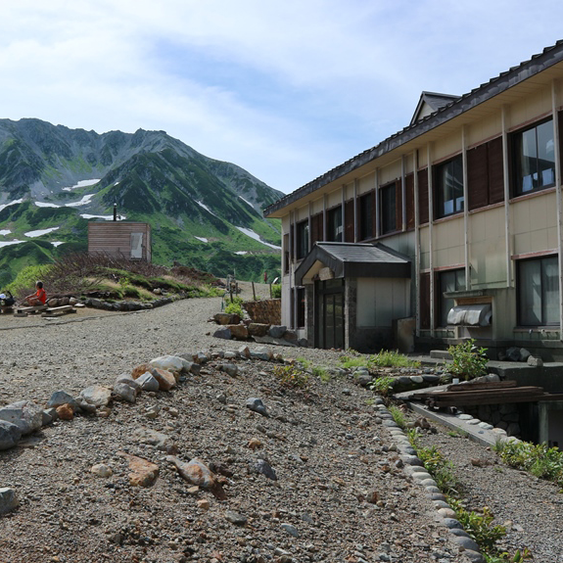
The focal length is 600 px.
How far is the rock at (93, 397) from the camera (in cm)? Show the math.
Endpoints: (80, 396), (111, 396)
Physical size ≈ 33.7 cm
Size in the image = 111 − 80 = 31 px
Depth = focal length × physical size ÷ size in the image = 600 × 33.7 ÷ 31 = 652.3 cm
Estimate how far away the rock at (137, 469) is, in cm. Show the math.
Endpoints: (118, 454), (159, 467)
Physical size ≈ 34.9 cm
Size in the image = √((159 − 118)² + (467 − 454)²) = 43 px
Depth = focal length × physical size ÷ size in the image = 600 × 34.9 ÷ 43 = 487.0 cm
